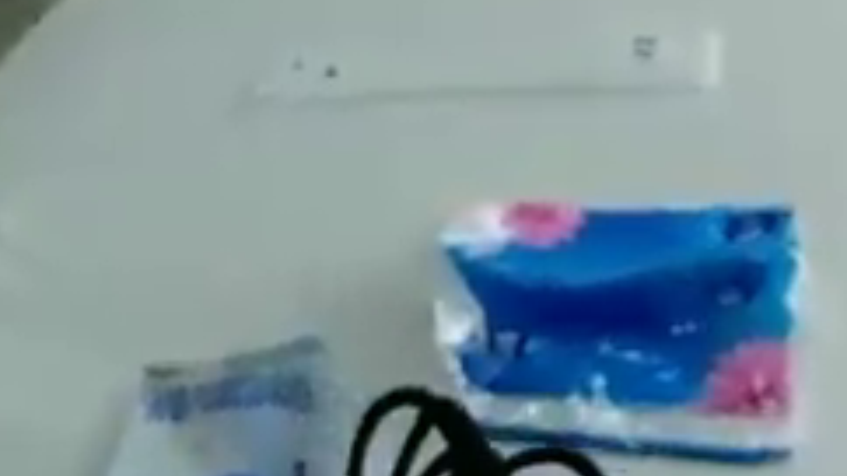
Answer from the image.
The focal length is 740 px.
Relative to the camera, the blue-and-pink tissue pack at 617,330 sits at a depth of 26.6 cm.
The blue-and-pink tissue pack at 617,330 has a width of 12.9 cm.
